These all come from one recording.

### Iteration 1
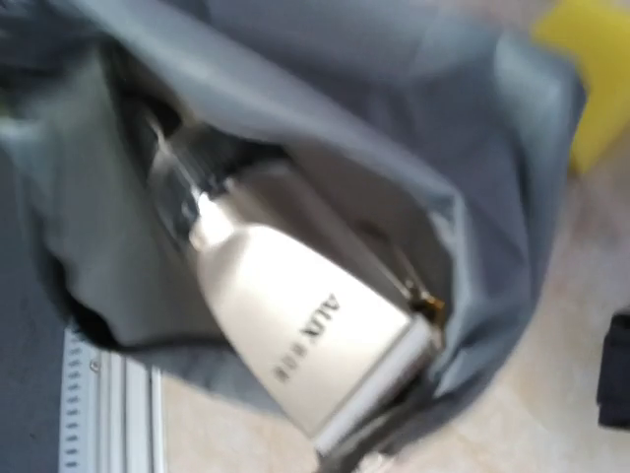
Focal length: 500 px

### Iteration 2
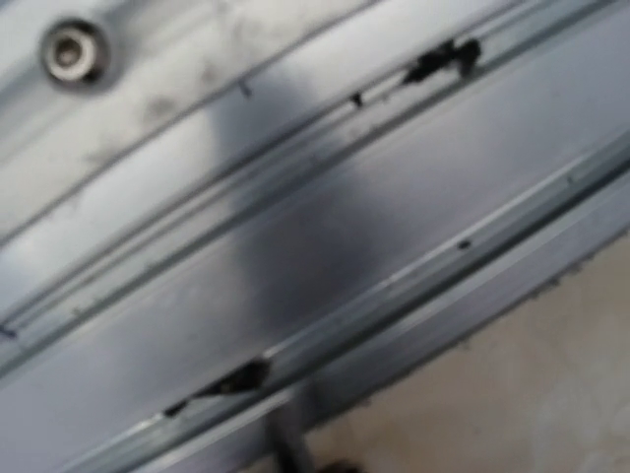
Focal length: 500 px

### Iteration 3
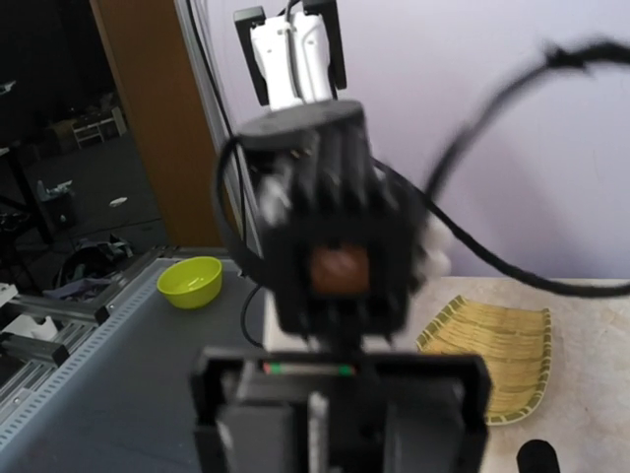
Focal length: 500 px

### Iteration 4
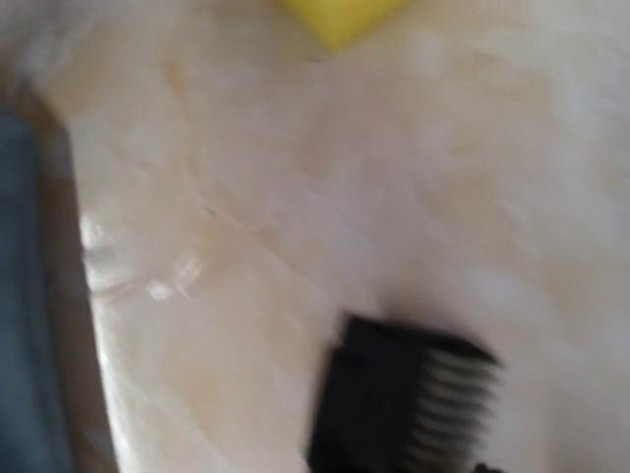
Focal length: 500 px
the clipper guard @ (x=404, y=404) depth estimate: 0.13 metres
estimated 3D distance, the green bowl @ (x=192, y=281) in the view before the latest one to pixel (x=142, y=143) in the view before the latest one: 0.88 metres
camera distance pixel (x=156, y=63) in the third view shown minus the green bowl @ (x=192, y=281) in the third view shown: 0.52 metres
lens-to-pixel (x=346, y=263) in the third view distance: 0.11 metres
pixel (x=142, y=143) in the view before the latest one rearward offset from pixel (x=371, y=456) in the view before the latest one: 1.45 metres
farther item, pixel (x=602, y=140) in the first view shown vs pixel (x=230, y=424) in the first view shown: Pixel (x=230, y=424) in the first view shown
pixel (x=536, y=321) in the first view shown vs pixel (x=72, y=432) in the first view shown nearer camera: Pixel (x=536, y=321) in the first view shown
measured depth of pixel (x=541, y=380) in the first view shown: 0.23 metres
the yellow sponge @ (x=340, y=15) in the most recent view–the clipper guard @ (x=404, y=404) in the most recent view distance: 0.11 metres
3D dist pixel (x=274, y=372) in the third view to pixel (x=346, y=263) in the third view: 0.07 metres
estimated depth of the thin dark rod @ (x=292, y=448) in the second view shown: 0.09 metres
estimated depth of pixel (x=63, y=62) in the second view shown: 0.07 metres
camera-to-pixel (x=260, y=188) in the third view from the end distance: 0.08 metres
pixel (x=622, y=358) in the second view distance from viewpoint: 0.10 metres
